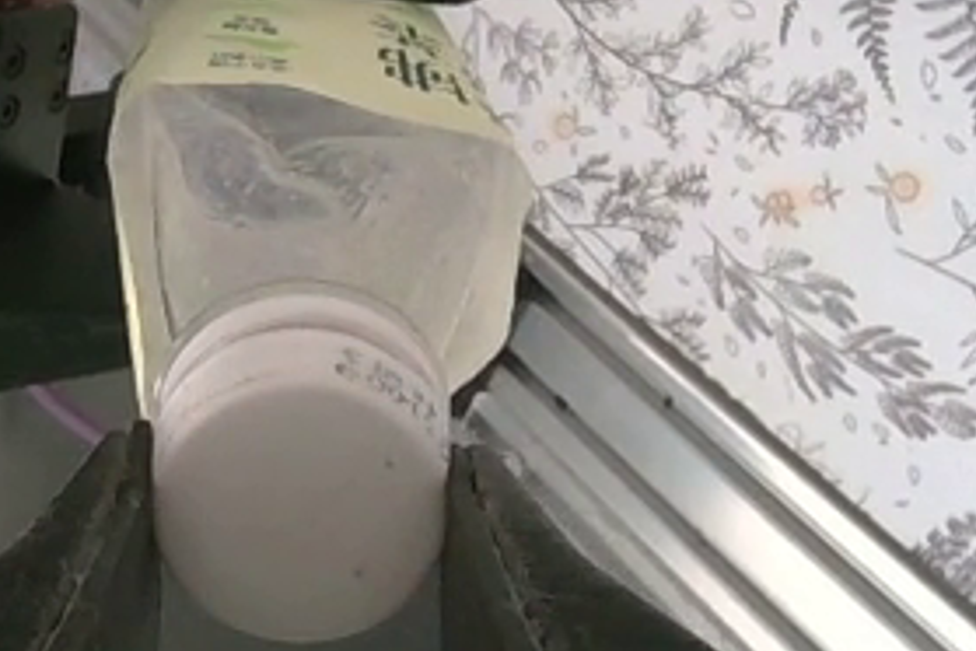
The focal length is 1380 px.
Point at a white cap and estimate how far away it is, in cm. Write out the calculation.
Pixel: (299, 404)
Opposite edges: (300, 292), (300, 638)
Apparent size = 638 - 292 = 346 px
True size ~ 3.6 cm
Distance = focal length * true size / apparent size = 1380 * 3.6 / 346 = 14.4 cm
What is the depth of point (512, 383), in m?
0.533
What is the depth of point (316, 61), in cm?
18.2
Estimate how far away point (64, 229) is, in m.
0.258
